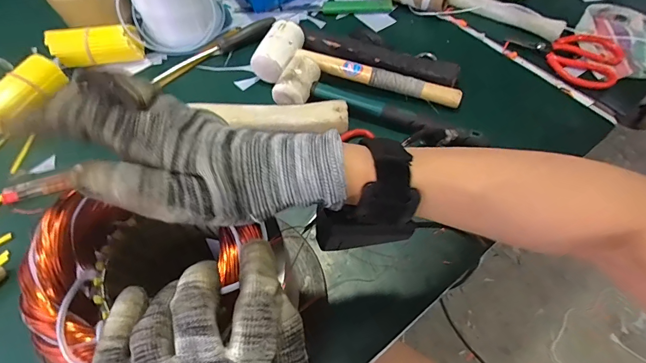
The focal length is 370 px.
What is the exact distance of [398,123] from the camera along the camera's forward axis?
479mm

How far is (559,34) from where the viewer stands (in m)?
0.55

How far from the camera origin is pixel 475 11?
611 mm

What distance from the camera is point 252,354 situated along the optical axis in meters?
0.17

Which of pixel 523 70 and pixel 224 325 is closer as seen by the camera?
pixel 224 325

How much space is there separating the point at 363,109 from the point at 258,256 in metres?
0.34

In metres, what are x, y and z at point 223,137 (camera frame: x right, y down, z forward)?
(-0.058, -0.025, 0.210)

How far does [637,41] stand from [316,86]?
0.48 metres

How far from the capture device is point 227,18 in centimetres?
62.5

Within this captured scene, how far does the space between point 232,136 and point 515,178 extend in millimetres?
172

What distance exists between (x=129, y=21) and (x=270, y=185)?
0.52m

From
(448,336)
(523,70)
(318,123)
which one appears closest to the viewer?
(318,123)

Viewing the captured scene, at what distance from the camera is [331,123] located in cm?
46.8

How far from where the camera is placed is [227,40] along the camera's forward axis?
0.57 m

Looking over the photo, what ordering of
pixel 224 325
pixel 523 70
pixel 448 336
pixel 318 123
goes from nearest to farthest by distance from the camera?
pixel 224 325, pixel 318 123, pixel 523 70, pixel 448 336

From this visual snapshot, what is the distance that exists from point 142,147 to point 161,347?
0.10 metres

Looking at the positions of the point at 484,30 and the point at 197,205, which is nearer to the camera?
the point at 197,205

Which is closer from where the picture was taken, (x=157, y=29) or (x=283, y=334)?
(x=283, y=334)

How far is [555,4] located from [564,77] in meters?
0.24

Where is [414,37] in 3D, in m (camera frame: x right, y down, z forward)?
(0.153, -0.241, 0.611)

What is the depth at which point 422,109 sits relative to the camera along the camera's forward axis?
492 millimetres

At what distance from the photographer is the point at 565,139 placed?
1.512 ft

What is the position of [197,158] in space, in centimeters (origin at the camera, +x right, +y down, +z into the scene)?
(-6.7, -1.2, 19.5)
